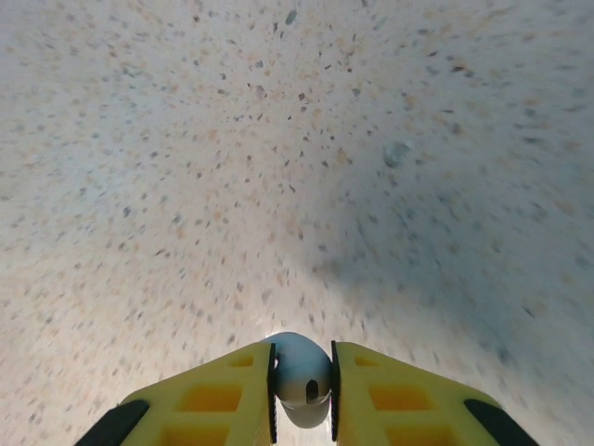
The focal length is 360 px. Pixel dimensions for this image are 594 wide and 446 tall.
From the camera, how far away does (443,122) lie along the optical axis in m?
0.117

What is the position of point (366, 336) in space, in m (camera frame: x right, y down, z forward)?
(0.024, 0.039, 0.127)

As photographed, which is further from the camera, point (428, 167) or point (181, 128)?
point (181, 128)

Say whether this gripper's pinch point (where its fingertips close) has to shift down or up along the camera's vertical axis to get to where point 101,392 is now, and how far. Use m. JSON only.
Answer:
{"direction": "down", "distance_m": 0.044}

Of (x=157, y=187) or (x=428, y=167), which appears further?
(x=157, y=187)

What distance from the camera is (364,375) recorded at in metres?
0.071

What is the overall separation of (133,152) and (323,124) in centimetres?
8.6

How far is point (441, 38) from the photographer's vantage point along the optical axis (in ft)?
0.381

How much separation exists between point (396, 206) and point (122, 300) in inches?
4.97

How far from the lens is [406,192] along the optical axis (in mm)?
121

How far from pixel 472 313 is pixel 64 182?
0.605ft

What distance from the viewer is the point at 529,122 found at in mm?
109

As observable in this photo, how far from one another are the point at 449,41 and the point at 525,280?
7.9cm

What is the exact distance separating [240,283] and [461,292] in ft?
0.262

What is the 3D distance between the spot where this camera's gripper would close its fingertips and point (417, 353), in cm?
4.9

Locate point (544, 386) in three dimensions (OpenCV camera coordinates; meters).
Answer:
(0.075, 0.049, 0.110)

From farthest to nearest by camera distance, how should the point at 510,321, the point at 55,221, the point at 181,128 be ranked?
the point at 55,221
the point at 181,128
the point at 510,321

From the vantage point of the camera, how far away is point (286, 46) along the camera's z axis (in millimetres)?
133

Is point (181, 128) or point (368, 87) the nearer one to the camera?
point (368, 87)

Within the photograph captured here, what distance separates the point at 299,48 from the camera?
0.132 metres

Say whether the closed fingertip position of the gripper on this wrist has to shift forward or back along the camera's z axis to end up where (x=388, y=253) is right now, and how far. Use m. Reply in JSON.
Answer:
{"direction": "forward", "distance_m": 0.031}

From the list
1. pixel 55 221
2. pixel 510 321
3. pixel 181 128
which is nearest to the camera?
pixel 510 321

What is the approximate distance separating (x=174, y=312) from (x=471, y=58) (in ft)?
0.479

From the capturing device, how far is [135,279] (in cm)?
16.1

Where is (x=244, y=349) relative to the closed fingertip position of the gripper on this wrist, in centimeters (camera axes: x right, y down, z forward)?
(-1.4, -0.6, -0.9)

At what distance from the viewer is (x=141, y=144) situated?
0.157 m

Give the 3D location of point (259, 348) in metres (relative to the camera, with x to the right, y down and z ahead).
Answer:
(-0.009, 0.028, 0.084)
